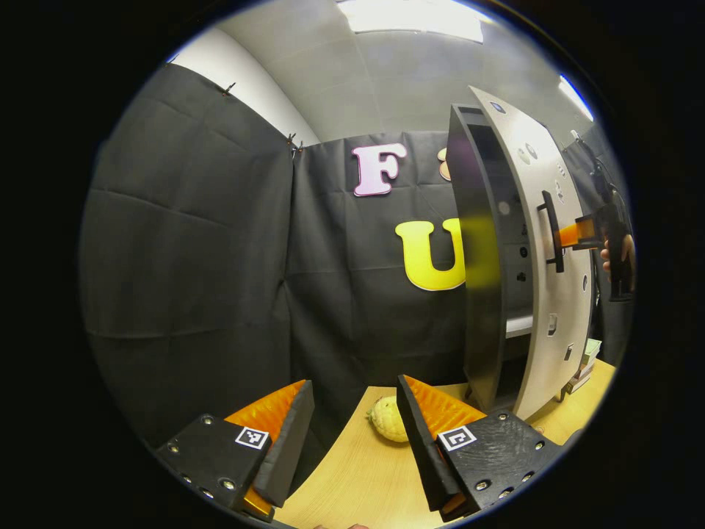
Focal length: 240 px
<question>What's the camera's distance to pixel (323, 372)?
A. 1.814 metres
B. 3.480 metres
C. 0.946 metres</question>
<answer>C</answer>
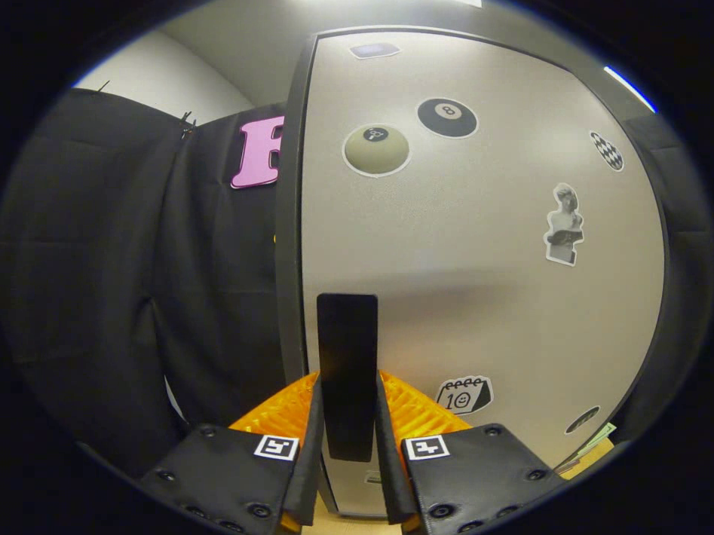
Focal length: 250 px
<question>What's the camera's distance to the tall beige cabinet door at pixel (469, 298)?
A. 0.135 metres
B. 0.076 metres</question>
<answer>A</answer>
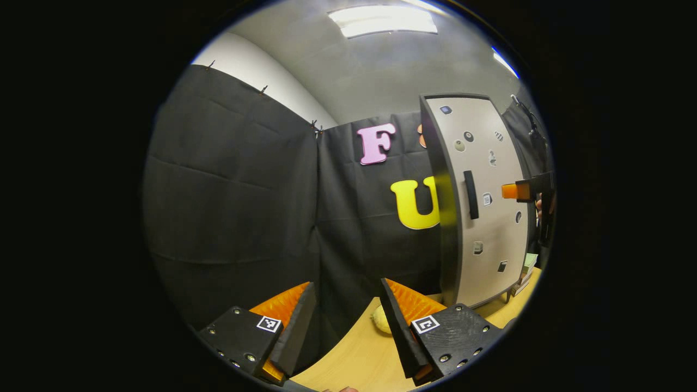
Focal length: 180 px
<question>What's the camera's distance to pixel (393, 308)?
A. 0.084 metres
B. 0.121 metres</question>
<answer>A</answer>
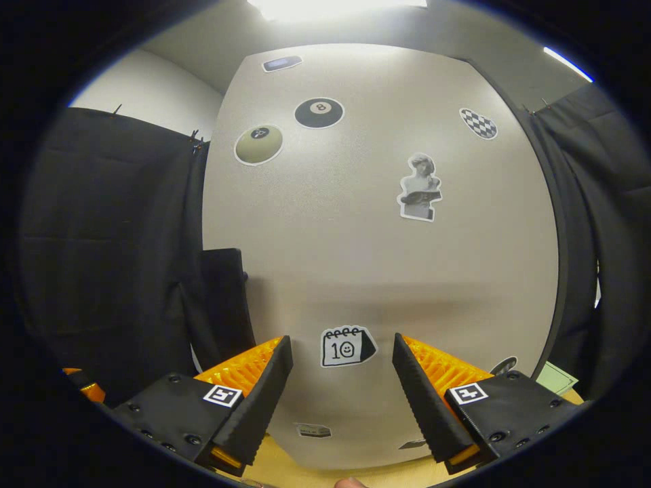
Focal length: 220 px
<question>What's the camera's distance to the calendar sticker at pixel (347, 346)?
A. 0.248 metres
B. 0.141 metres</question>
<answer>B</answer>
